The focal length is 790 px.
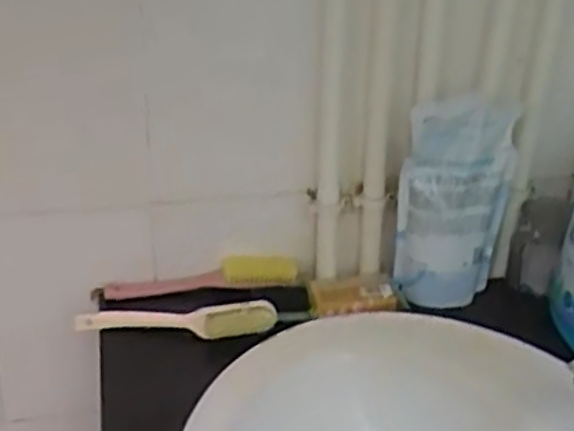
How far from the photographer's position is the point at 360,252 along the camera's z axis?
0.920 m

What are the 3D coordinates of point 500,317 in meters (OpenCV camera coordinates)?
(0.259, 0.124, 0.969)

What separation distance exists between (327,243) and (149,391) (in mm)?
275

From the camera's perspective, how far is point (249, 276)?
35.85 inches

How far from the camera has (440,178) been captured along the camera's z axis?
0.837 metres

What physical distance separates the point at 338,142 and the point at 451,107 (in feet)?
0.434

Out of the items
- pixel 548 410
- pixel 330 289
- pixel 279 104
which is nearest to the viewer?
pixel 548 410

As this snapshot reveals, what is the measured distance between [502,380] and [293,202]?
0.293 meters

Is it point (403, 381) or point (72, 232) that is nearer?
point (403, 381)

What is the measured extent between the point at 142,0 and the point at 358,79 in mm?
251

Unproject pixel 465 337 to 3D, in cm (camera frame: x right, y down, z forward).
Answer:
(18.2, 12.4, 81.0)

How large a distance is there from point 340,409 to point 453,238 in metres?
0.231

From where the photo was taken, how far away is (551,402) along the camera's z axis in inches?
29.01

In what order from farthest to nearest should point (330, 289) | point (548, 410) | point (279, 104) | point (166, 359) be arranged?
point (279, 104) → point (330, 289) → point (166, 359) → point (548, 410)

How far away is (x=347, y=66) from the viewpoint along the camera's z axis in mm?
813

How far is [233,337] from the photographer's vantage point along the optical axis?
32.92 inches

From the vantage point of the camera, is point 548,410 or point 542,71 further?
point 542,71

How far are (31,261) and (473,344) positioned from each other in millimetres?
510

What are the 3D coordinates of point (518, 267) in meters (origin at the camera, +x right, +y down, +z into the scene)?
(0.265, 0.059, 0.912)

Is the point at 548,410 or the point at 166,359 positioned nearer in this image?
the point at 548,410

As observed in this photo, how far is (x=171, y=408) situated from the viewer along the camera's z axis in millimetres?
729

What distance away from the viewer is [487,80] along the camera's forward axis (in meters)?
0.857

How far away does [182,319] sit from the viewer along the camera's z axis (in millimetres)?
861
